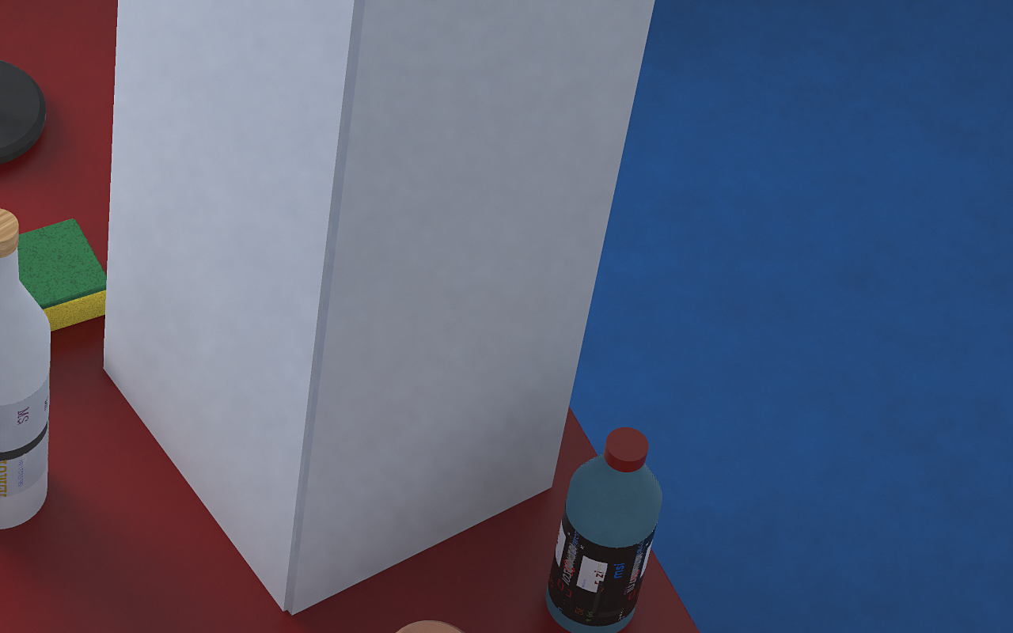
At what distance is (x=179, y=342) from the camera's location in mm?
2494

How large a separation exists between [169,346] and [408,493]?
0.20m

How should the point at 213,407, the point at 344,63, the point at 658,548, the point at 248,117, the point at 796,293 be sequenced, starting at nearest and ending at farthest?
the point at 344,63 < the point at 248,117 < the point at 213,407 < the point at 658,548 < the point at 796,293

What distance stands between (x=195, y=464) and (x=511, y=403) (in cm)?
24.8

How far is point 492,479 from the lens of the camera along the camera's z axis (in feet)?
8.41

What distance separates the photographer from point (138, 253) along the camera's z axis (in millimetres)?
2494

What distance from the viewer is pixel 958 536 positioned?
12.281 ft

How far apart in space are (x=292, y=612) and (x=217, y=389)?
0.18 metres

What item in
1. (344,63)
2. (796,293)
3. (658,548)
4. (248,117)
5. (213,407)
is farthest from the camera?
(796,293)

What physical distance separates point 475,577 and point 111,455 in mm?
289

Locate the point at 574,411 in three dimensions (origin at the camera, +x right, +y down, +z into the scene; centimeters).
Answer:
(7.5, 10.3, 379.1)

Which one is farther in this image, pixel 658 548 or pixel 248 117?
pixel 658 548

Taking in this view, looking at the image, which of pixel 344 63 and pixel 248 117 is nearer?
pixel 344 63

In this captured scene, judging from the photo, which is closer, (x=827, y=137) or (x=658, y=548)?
(x=658, y=548)

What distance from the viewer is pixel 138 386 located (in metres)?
2.60

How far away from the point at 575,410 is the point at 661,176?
36.6cm

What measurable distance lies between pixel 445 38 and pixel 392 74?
0.04 meters

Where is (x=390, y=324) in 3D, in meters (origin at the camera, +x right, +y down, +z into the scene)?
(-0.077, 0.005, 2.315)

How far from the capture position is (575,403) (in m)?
3.80

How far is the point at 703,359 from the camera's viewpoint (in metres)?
3.86

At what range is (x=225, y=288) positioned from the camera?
93.68 inches

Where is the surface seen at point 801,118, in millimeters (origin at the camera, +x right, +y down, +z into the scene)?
(349, -235, 4107)

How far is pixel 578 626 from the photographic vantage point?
99.95 inches
